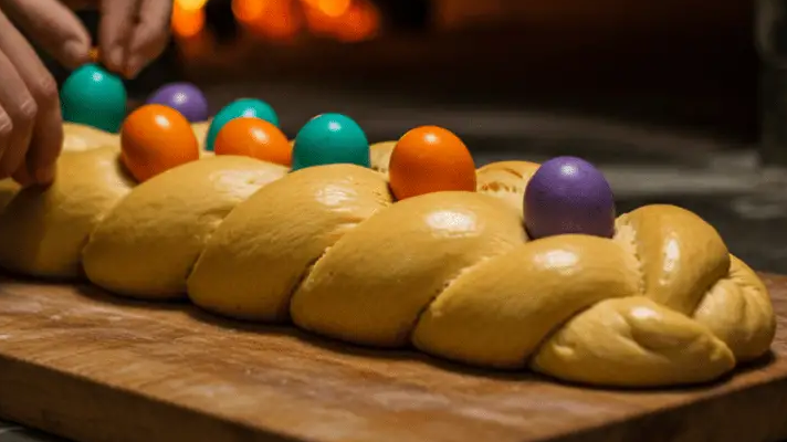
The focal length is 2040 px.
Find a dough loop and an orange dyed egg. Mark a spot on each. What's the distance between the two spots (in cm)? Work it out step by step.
Dough loop: at (384, 263), depth: about 96.2 cm
Orange dyed egg: at (431, 162), depth: about 101.9 cm
Gap in the image plane: about 5.2 cm
Depth gap = 101.9 - 96.2 = 5.7 cm
Total distance = sqrt(gap in the image plane^2 + depth gap^2) = sqrt(5.2^2 + 5.7^2) = 7.7 cm
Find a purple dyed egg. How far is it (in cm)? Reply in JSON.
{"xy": [568, 200], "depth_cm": 96.2}
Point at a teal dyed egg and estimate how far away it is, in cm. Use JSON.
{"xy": [331, 143], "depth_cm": 108.6}
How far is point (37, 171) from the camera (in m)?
1.10
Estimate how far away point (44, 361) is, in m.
0.94
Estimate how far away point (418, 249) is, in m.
0.96
